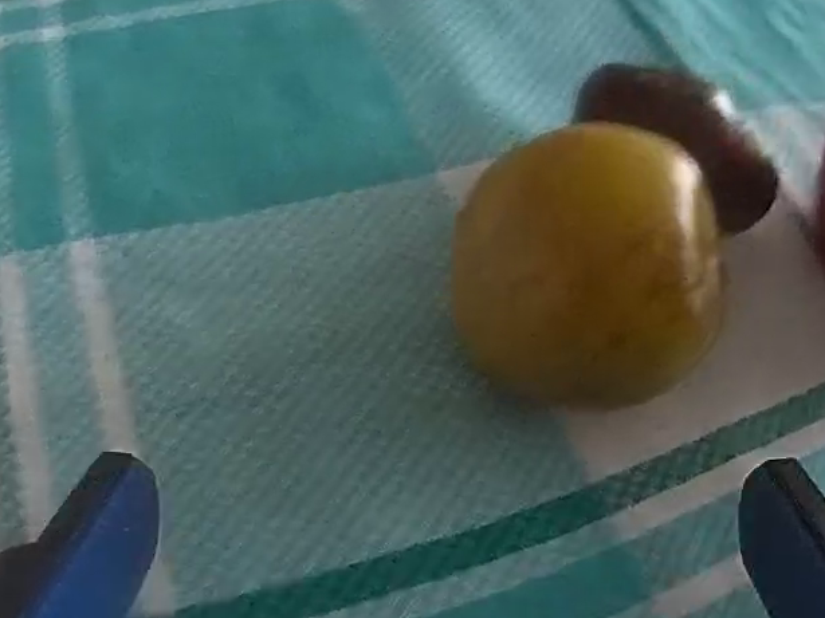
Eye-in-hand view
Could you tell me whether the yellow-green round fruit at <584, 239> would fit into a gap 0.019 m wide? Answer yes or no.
no
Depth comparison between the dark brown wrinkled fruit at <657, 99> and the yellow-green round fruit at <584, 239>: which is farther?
the dark brown wrinkled fruit
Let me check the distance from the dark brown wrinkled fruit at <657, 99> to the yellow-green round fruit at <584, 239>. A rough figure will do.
2 in
